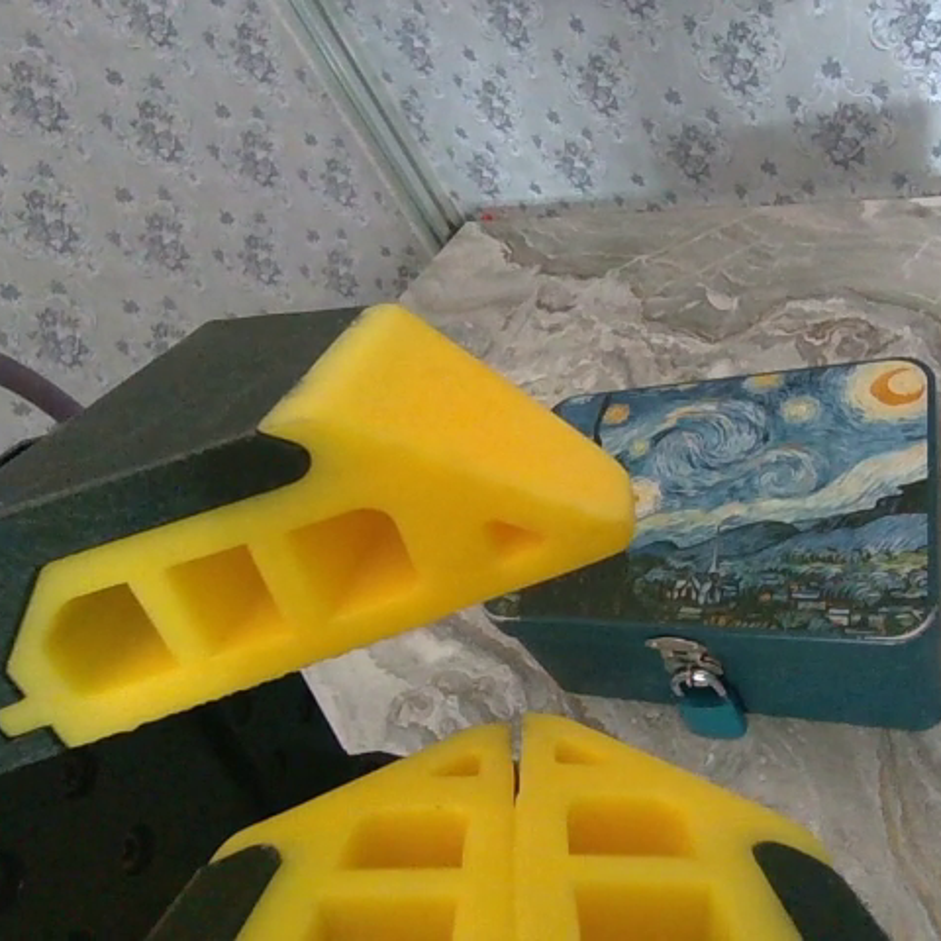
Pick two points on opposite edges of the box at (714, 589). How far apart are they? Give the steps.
Physical size ≈ 15.3 cm
Endpoints: (706, 381), (721, 737)
Size in the image = √((721 - 706)² + (737 - 381)²) = 356 px
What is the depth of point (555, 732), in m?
0.087
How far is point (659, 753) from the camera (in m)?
0.326
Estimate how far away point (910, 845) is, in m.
0.263
